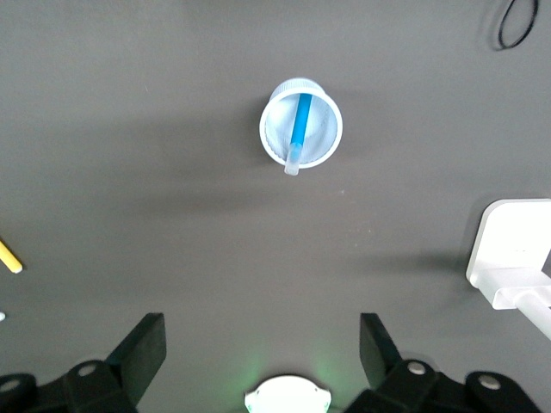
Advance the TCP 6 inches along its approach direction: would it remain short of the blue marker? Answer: Yes.
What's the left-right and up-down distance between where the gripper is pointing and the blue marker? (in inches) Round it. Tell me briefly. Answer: Just 2 inches right and 6 inches up.
